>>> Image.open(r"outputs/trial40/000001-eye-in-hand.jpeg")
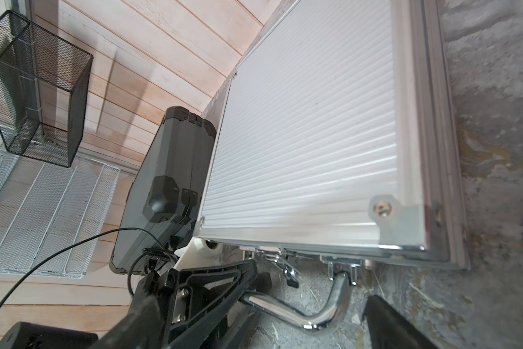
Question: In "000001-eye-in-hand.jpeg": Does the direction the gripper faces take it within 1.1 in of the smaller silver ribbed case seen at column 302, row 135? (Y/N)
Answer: N

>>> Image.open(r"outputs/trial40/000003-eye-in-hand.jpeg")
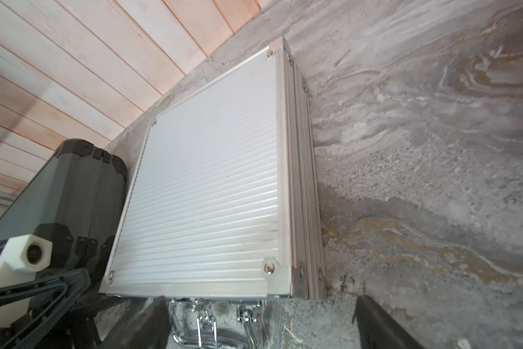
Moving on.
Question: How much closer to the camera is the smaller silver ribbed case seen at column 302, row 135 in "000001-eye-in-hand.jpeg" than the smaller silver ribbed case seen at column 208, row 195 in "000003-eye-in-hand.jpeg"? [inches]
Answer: 1.7

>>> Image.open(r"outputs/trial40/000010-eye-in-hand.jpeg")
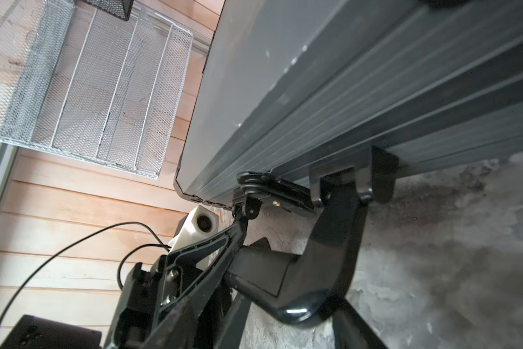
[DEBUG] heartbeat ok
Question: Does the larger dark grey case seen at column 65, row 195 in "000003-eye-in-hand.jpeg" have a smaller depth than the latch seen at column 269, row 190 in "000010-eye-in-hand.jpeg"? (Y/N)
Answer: N

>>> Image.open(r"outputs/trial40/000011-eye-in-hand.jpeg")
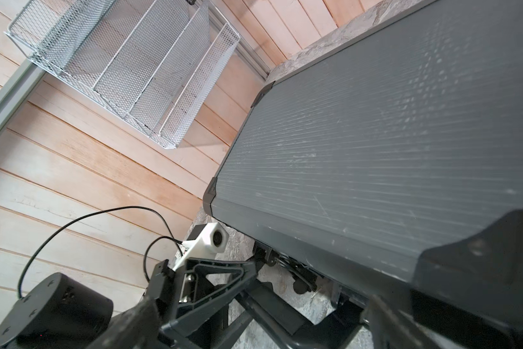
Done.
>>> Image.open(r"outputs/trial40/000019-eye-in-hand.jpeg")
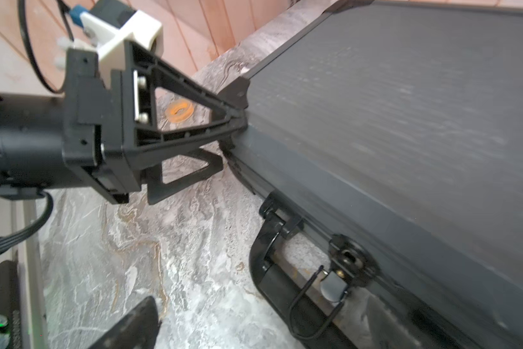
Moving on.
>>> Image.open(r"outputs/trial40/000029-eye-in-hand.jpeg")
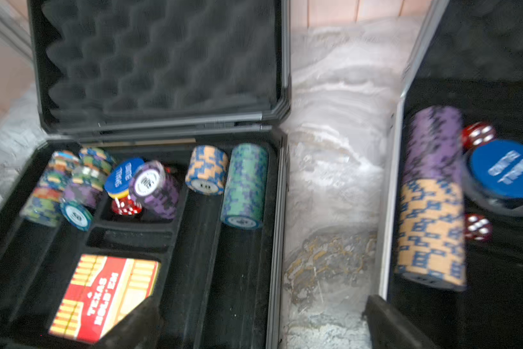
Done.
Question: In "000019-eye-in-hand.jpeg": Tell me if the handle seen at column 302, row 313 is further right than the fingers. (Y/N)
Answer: Y

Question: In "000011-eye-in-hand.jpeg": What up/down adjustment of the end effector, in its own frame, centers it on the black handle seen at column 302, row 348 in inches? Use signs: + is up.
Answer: -2.4

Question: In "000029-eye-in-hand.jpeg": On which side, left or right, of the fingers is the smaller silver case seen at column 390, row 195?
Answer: right

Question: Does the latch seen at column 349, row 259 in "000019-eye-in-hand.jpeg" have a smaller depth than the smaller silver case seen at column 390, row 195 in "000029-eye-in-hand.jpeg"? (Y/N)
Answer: Y

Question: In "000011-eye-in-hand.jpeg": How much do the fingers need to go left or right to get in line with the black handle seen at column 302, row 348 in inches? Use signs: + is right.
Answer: 0.9

